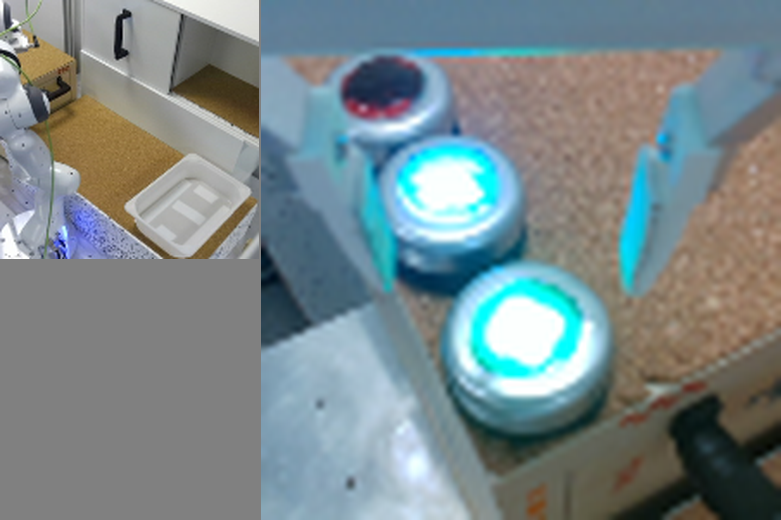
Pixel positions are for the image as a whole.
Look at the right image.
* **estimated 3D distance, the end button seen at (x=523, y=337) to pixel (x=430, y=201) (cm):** 7.7
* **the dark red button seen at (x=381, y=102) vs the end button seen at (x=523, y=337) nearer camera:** end button
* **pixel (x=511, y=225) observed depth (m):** 0.289
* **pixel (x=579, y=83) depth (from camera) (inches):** 15.2
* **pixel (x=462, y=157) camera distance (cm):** 29.5
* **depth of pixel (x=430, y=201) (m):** 0.281
